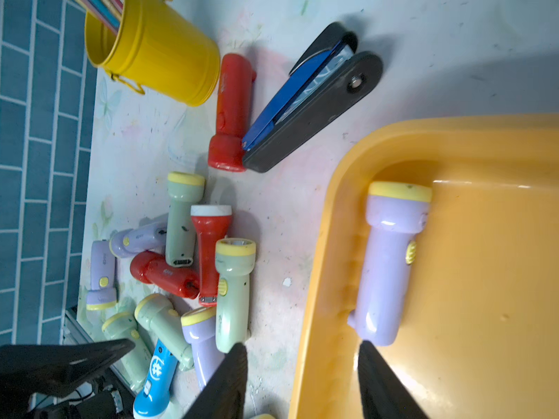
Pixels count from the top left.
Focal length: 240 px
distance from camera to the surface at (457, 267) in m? 0.175
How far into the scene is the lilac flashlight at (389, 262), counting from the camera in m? 0.174
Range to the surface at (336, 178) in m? 0.164
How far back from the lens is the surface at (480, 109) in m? 0.177
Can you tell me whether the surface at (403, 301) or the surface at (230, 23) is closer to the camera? surface at (403, 301)
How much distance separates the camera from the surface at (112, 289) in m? 0.489
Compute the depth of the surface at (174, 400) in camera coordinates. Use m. 0.387
